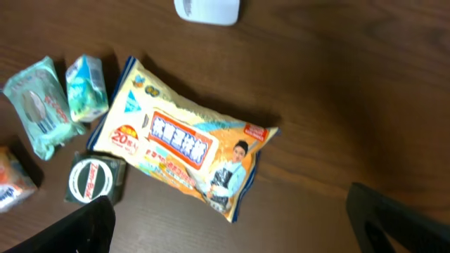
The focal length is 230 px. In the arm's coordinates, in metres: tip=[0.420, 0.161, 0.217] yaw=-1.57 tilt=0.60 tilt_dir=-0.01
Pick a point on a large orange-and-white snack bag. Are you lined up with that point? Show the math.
Large orange-and-white snack bag: pixel (190, 150)
Spot straight below the gripper: (222, 180)
Gap right in the image ≈ -0.038 m
Gap up in the image ≈ 0.034 m
Image right, in the arm's axes = (cos(yaw), sin(yaw)) = (cos(-1.57), sin(-1.57)) = (0.001, -1.000)
Image up, in the arm's axes = (-sin(yaw), cos(yaw)) = (1.000, 0.001)
Move = gap right × image right + gap up × image up = -0.038 × (0.001, -1.000) + 0.034 × (1.000, 0.001) = (0.034, 0.038) m
Target = tip + move = (0.420, 0.161) + (0.034, 0.038) = (0.454, 0.199) m
Distance to move = √(0.034² + 0.038²) = 0.051 m
Lined up (within 0.02 m)? 0.051 ≥ 0.02, so no
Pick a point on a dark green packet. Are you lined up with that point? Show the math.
Dark green packet: pixel (95, 178)
Spot straight below the gripper: (222, 180)
Gap right in the image ≈ -0.163 m
Gap up in the image ≈ -0.001 m
Image right, in the arm's axes = (cos(yaw), sin(yaw)) = (cos(-1.57), sin(-1.57)) = (0.001, -1.000)
Image up, in the arm's axes = (-sin(yaw), cos(yaw)) = (1.000, 0.001)
Move = gap right × image right + gap up × image up = -0.163 × (0.001, -1.000) + (-0.001) × (1.000, 0.001) = (-0.001, 0.163) m
Target = tip + move = (0.420, 0.161) + (-0.001, 0.163) = (0.419, 0.324) m
Distance to move = √((-0.001)² + 0.163²) = 0.163 m
Lined up (within 0.02 m)? 0.163 ≥ 0.02, so no
